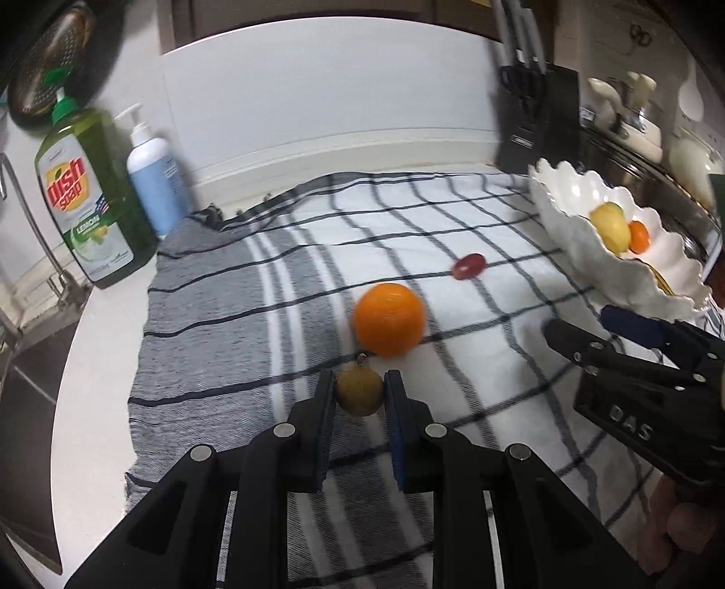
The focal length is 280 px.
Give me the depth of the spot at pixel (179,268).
247 mm, roughly.
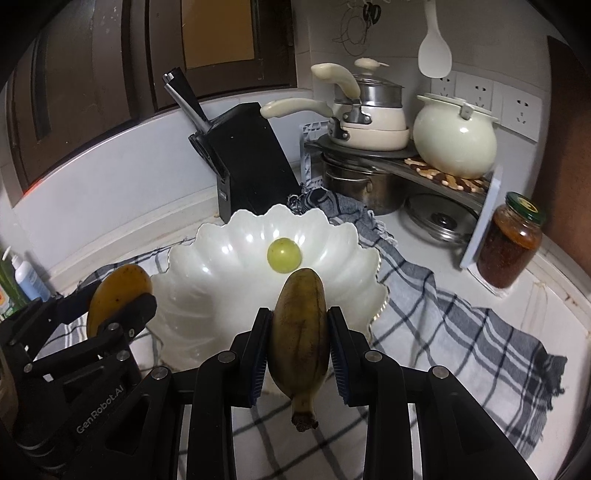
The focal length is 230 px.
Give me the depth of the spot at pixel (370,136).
360 mm, roughly.
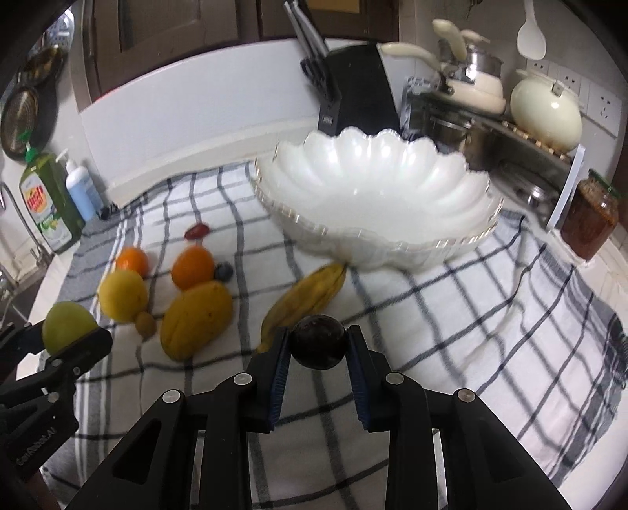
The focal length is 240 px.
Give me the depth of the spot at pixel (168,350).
160 mm, roughly.
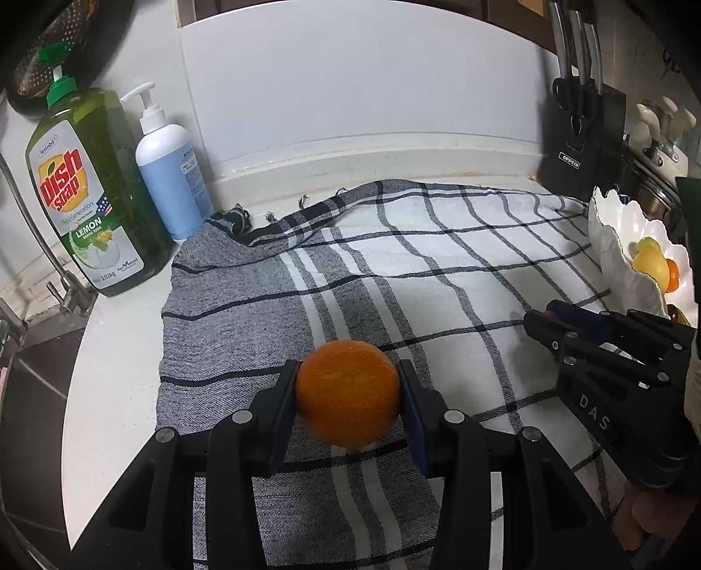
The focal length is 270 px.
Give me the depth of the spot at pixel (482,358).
163 mm, roughly.
